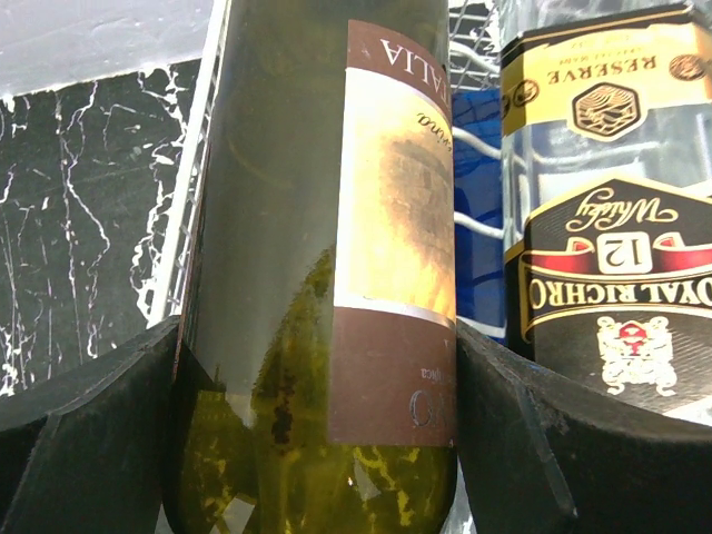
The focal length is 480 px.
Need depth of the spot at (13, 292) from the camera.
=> approx. 285 mm
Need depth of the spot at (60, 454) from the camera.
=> approx. 70 mm
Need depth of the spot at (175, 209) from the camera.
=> approx. 306 mm
